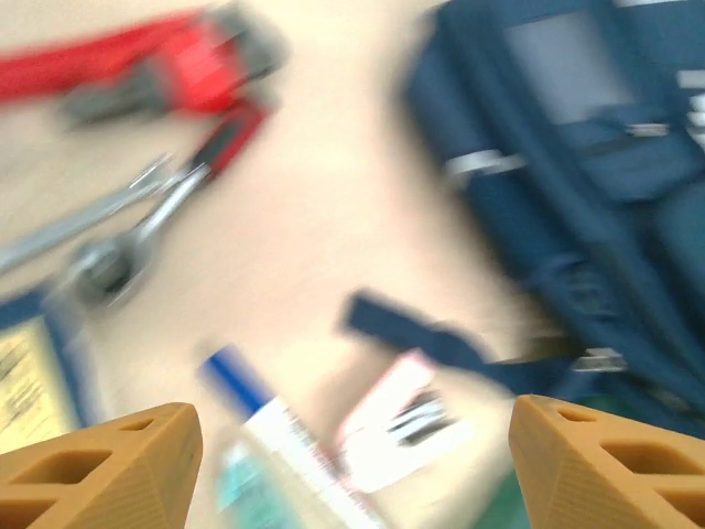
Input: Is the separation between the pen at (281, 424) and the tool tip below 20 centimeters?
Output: yes
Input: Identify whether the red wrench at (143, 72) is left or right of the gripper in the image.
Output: left
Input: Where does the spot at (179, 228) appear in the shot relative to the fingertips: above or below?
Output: above
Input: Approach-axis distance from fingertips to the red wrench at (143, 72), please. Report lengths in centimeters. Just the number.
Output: 18.3
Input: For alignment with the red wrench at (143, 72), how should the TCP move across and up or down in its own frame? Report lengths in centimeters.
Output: left 11.3, up 6.3
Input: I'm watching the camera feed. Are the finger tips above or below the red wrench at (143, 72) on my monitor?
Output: below
